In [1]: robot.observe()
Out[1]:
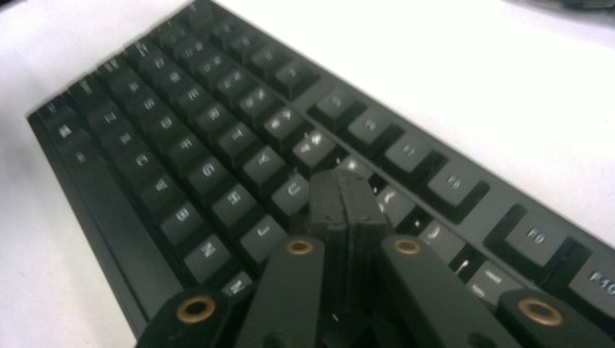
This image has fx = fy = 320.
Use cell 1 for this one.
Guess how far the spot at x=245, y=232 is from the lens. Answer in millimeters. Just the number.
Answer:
113
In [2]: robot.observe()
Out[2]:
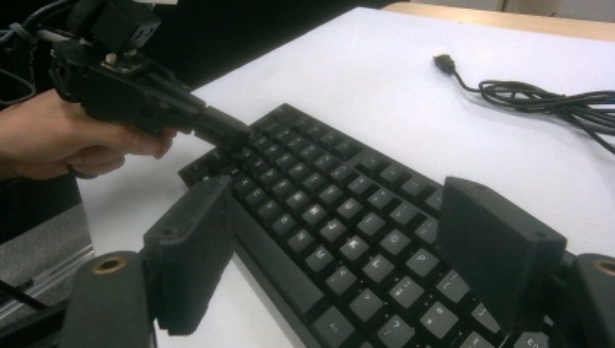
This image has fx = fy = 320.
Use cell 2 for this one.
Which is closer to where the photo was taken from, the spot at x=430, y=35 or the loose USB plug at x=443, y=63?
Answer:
loose USB plug at x=443, y=63
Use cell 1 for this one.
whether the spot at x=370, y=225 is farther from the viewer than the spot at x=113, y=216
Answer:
no
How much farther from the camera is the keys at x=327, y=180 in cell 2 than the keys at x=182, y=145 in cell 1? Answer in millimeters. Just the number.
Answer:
96
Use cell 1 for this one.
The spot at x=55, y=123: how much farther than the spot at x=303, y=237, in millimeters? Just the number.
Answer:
91
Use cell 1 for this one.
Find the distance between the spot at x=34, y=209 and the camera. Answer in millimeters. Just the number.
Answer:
161
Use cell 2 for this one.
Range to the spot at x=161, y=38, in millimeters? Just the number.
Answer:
426
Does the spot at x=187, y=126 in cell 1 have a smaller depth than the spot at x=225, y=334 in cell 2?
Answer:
yes
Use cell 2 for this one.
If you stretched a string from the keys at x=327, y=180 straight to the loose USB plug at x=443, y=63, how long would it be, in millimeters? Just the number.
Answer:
212
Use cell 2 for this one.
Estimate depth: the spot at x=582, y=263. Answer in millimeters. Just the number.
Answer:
62
